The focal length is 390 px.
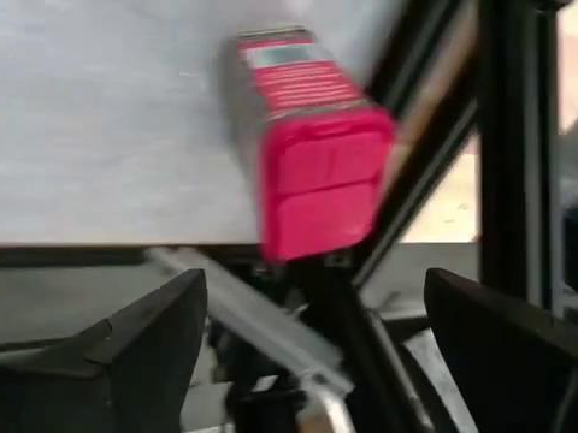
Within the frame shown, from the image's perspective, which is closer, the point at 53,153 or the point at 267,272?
the point at 53,153

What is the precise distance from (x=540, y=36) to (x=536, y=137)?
0.038 metres

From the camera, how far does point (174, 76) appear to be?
185 mm

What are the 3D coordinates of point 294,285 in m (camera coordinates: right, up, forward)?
(0.004, -0.048, 0.274)

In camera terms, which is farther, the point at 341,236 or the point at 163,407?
the point at 341,236

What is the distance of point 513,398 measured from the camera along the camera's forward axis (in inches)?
2.86

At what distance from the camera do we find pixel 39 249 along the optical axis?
0.764 feet

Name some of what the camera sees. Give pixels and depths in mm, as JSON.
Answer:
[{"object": "red tin", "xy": [306, 134], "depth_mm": 133}, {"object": "frame rail", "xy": [517, 143], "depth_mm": 153}]

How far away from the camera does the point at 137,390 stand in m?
0.067

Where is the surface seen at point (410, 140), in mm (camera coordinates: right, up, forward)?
(79, 50, 259)

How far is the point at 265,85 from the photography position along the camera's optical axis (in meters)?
0.151

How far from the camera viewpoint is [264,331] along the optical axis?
0.810 feet

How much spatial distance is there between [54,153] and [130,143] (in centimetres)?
3.7

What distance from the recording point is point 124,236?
24.8 centimetres

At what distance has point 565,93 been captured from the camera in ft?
0.921

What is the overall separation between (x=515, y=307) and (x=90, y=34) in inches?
7.09

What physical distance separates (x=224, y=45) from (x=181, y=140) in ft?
0.183

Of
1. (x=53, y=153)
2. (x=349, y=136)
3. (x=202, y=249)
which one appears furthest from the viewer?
(x=202, y=249)
